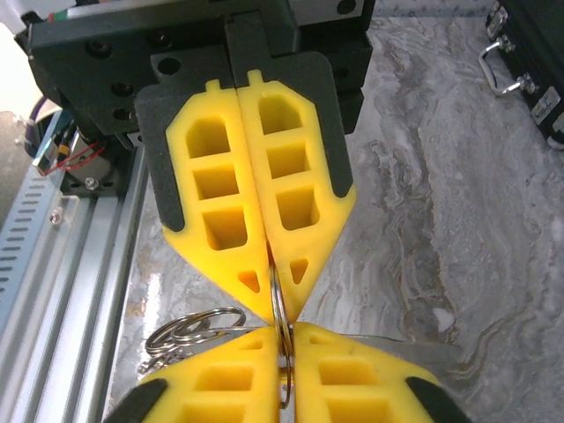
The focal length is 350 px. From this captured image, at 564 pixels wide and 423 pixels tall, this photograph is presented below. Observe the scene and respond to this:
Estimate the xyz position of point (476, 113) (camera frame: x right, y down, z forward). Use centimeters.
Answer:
(26.5, -13.5, 46.8)

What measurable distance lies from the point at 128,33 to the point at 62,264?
316mm

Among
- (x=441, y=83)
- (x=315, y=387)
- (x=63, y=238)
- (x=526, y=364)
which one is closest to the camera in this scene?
(x=315, y=387)

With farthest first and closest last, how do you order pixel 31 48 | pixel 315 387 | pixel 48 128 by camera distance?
pixel 48 128 > pixel 31 48 > pixel 315 387

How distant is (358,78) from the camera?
0.435 feet

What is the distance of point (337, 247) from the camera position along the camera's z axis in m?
0.352

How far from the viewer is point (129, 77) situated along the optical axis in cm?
10.2

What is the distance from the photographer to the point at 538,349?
301 mm

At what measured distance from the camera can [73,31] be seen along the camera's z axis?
0.090m

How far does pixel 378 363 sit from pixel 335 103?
0.063m

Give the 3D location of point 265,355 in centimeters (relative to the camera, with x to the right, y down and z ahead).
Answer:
(-0.4, 3.1, 7.3)

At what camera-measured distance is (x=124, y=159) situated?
39.5 centimetres

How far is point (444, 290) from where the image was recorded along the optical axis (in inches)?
12.94

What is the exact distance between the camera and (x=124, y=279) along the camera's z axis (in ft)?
1.075

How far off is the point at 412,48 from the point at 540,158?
0.258m

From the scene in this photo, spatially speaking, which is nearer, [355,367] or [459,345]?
[355,367]

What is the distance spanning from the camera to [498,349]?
11.81 inches

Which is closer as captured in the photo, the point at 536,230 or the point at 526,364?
the point at 526,364

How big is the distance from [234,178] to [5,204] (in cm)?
39.9

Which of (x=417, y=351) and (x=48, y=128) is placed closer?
(x=417, y=351)

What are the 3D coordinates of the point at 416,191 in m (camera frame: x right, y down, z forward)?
(0.152, -0.023, 0.392)

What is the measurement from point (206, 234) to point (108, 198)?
33.9 centimetres

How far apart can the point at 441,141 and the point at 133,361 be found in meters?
0.420
